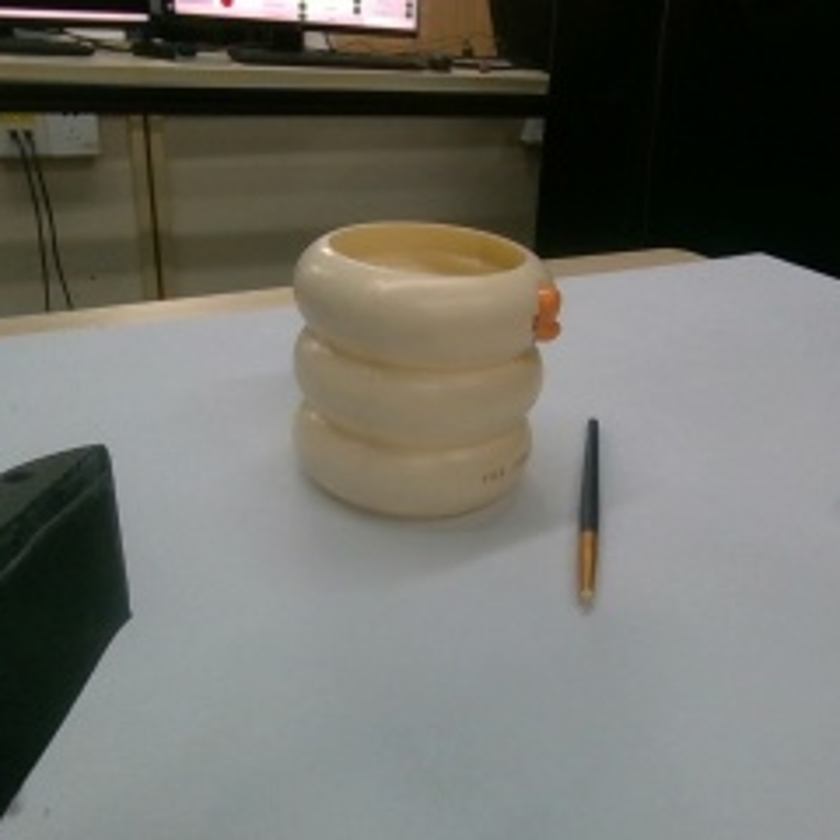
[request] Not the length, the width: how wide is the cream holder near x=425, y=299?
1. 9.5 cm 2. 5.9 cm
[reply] 1
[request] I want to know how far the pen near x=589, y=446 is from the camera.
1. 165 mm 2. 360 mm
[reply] 2
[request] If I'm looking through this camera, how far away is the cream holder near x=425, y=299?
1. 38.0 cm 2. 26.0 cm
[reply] 2
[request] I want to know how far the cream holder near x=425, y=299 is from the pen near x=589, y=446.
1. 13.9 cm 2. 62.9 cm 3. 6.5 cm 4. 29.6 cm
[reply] 1
